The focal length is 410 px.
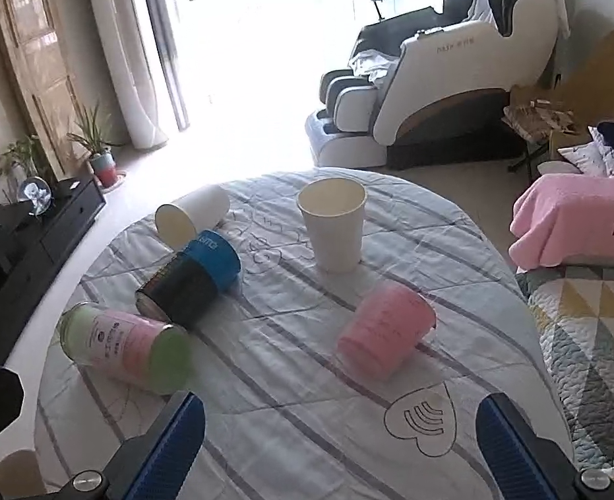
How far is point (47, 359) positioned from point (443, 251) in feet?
1.615

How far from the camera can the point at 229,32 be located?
111.46 inches

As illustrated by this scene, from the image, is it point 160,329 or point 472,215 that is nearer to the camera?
point 160,329

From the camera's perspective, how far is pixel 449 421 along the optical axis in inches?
11.66

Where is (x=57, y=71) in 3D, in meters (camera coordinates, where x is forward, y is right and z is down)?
(1.948, -1.507, -1.105)

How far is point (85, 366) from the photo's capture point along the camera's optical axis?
15.38 inches

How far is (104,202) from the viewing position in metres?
2.124

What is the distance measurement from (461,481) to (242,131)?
264.6 cm

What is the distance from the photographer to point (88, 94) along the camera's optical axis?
7.607 feet

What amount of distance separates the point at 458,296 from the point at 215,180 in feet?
6.336

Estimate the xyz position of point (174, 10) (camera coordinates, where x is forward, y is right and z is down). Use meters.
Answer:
(2.431, -0.961, -1.712)

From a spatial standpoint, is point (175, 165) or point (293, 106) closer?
point (175, 165)

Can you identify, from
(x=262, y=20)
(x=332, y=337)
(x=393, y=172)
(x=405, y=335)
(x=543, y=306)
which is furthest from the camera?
(x=262, y=20)

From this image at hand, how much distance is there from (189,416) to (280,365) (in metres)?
0.272

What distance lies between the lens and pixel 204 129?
2.811 metres

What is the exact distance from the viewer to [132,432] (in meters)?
0.326

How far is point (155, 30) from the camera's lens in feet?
7.880

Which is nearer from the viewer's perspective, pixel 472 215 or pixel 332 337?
pixel 332 337

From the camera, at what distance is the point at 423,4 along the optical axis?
82.09 inches

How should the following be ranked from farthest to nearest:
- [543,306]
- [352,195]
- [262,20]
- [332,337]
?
[262,20] → [543,306] → [352,195] → [332,337]

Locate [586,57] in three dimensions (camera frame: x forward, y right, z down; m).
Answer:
(1.775, 1.588, -1.187)

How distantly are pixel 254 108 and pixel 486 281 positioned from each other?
2.865 metres

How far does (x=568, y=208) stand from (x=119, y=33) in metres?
2.660
